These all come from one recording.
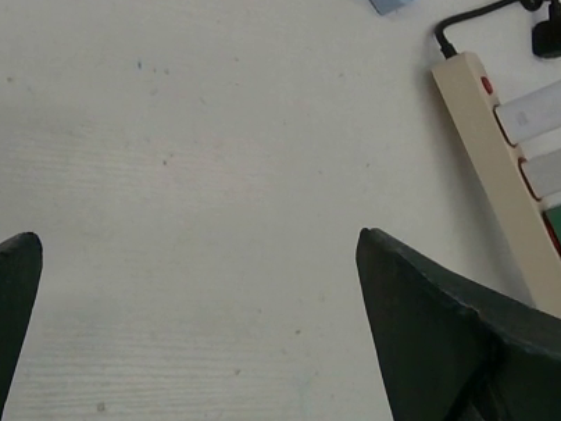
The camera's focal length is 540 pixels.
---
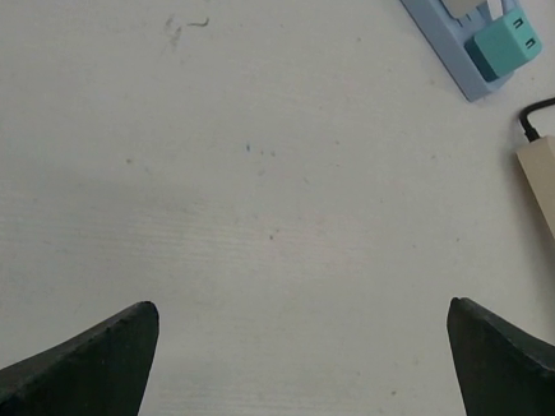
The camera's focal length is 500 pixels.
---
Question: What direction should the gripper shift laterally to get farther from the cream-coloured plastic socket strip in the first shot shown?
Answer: left

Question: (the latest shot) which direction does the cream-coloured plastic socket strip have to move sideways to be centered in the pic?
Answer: left

